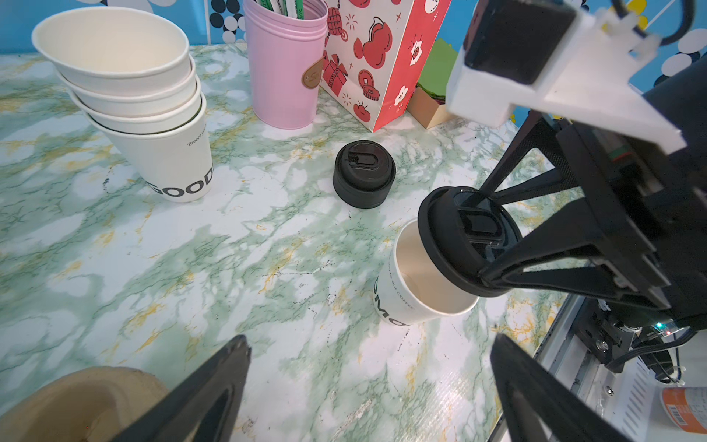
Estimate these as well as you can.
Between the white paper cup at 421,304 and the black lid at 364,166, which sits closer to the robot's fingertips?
the white paper cup
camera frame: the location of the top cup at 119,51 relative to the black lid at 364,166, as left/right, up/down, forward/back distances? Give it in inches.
8.3in left, then 2.9in up, then 5.1in back
